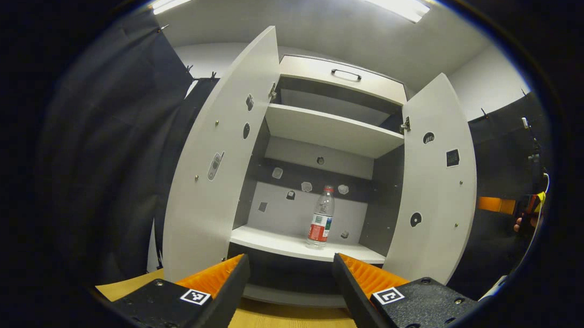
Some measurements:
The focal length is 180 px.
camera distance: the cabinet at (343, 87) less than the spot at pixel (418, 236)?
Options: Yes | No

No

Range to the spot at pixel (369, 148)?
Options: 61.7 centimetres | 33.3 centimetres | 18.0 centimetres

61.7 centimetres

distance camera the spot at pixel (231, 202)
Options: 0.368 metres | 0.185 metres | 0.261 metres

0.368 metres

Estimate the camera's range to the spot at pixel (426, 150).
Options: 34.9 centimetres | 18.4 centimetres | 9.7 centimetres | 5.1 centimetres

34.9 centimetres

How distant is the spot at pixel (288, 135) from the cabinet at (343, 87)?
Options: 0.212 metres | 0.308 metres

0.308 metres

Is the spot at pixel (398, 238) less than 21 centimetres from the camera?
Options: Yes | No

No

